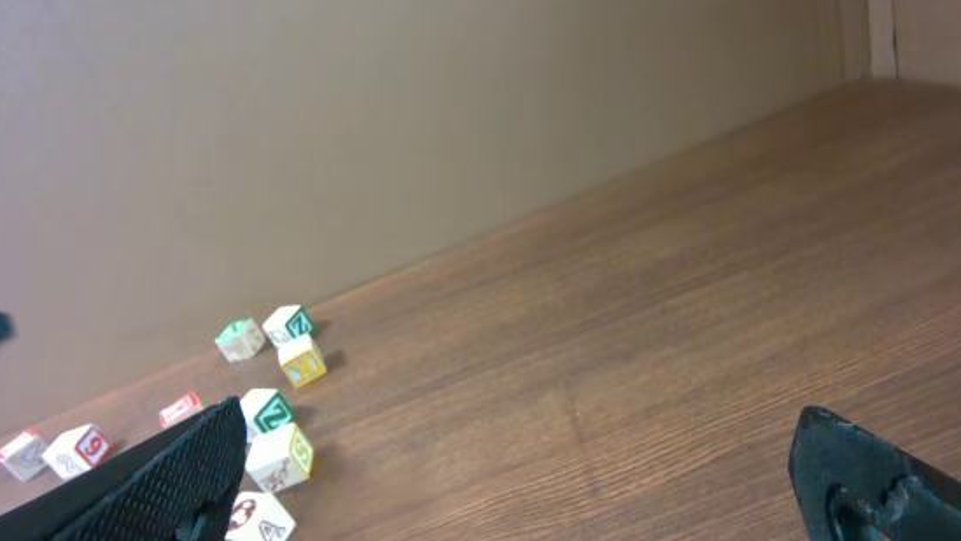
- What translation, sideways and vertical only, points the jaws at the cube located at (x=280, y=456)?
- Left 157 millimeters, down 221 millimeters
- Still short of the cube located at (x=280, y=456) after the jaws advance 110 millimeters straight ahead? True or false?
- True
